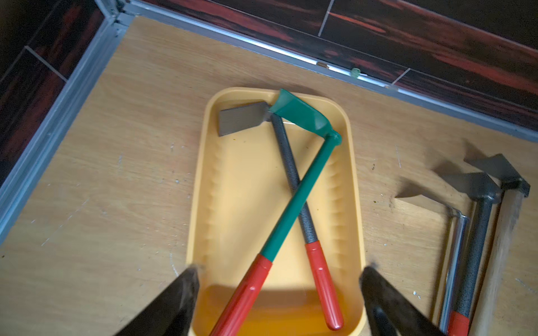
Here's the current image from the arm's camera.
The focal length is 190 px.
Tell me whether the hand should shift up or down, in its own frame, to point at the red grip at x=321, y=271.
down
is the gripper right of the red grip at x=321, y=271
nope
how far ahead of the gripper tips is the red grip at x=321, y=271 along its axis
4.8 in
